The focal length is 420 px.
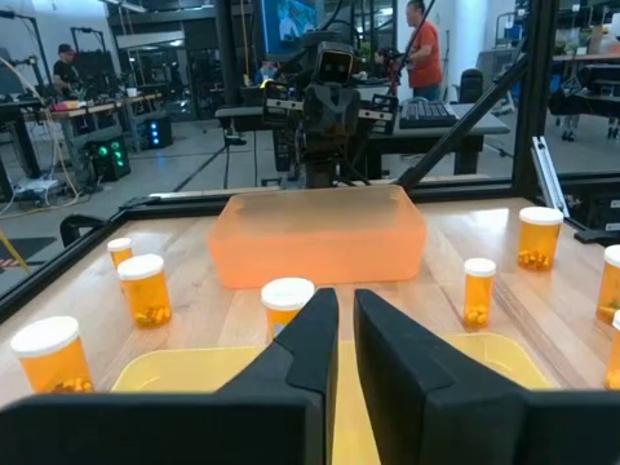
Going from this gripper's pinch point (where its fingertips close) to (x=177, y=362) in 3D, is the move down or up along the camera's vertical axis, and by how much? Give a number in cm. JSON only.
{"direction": "down", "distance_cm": 6.7}

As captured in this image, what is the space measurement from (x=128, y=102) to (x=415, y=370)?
17.624 ft

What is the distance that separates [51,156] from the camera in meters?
4.321

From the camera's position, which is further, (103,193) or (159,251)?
(103,193)

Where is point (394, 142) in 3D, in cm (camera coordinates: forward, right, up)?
(108.0, 21.7, 23.1)

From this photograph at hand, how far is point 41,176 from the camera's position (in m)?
4.185

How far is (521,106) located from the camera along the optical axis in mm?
702

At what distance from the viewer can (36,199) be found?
391.0 cm

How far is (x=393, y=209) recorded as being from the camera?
1.736 ft

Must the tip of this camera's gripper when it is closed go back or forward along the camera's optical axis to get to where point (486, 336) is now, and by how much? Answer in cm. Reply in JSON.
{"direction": "forward", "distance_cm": 16.5}

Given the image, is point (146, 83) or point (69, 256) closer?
point (69, 256)

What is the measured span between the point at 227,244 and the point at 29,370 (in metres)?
0.219

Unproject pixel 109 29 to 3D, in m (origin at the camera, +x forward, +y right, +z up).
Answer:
(4.647, -2.246, 2.272)

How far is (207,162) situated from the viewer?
4.817m

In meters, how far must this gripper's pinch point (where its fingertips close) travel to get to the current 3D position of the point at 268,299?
0.235

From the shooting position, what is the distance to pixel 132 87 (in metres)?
4.866

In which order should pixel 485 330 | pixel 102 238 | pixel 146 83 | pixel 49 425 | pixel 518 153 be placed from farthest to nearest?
pixel 146 83
pixel 518 153
pixel 102 238
pixel 485 330
pixel 49 425

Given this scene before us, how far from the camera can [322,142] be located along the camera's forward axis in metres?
0.711

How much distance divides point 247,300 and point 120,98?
495.3cm

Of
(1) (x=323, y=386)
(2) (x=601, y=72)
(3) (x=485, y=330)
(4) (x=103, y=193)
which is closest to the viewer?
(1) (x=323, y=386)

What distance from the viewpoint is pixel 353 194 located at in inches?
23.54

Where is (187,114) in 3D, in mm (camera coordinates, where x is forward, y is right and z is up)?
(5152, -1506, 1455)

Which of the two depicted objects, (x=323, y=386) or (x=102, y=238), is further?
(x=102, y=238)

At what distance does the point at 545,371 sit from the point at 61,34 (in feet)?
17.563

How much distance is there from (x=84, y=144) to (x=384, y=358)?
4.990m

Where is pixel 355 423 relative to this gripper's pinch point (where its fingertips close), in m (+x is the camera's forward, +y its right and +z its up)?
(0.185, 0.023, -0.115)

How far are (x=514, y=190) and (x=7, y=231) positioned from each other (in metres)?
3.795
